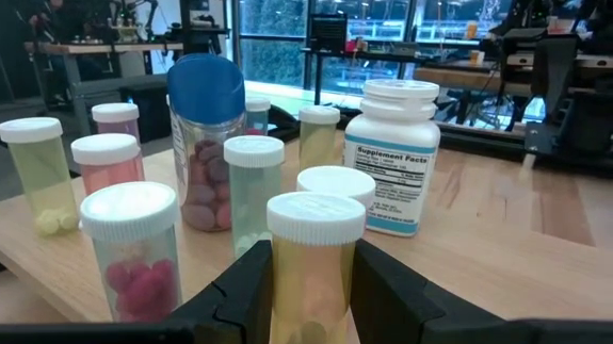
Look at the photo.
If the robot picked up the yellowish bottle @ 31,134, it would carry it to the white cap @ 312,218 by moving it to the right in the frame.
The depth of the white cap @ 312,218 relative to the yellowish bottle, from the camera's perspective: closer.
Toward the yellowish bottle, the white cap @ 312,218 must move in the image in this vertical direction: up.
